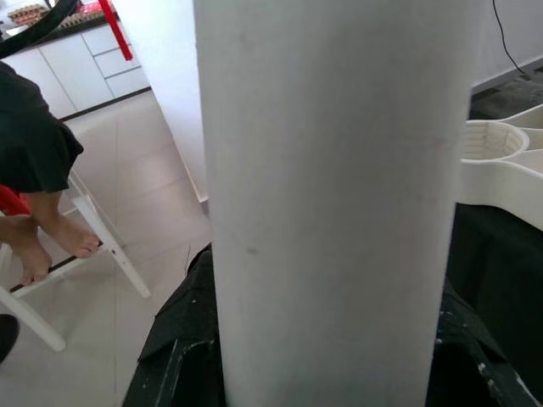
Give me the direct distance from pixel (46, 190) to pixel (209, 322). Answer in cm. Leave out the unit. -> 99.4
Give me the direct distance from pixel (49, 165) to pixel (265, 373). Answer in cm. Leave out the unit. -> 99.3
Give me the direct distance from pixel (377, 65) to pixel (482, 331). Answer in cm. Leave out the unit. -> 5.0
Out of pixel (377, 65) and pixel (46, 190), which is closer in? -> pixel (377, 65)
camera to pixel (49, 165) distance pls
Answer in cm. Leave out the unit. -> 86.8
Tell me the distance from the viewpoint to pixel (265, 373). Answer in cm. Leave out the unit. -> 5.5
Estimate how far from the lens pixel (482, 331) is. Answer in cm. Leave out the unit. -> 6.1
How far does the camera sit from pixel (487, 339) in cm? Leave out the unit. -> 5.9
